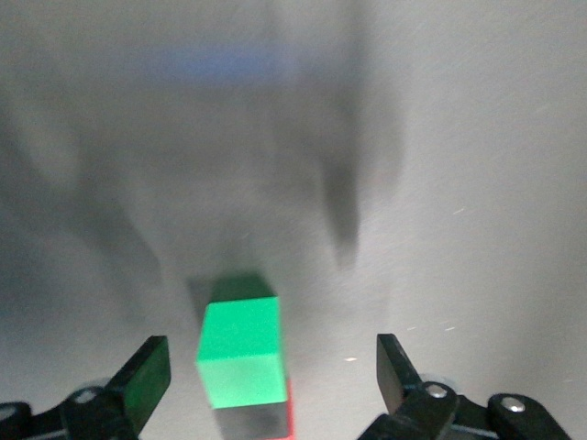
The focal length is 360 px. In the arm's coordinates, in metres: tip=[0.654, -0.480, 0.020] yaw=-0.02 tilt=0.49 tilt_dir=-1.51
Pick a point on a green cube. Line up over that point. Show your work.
Green cube: at (241, 353)
Spot straight below the gripper: (274, 358)
Gap right in the picture ≈ -0.011 m
Gap up in the picture ≈ 0.024 m
Picture right, in the arm's axes = (cos(yaw), sin(yaw)) = (cos(-0.02), sin(-0.02)) = (1.000, -0.020)
Picture up, in the arm's axes = (-sin(yaw), cos(yaw)) = (0.020, 1.000)
Move = gap right · picture right + gap up · picture up = -0.011 · (1.000, -0.020) + 0.024 · (0.020, 1.000) = (-0.011, 0.024) m
Target = tip + move = (0.654, -0.480) + (-0.011, 0.024) = (0.643, -0.456) m
Length of the move = √((-0.011)² + 0.024²) = 0.026 m
Lined up already (within 0.02 m)? 0.026 ≥ 0.02, so no
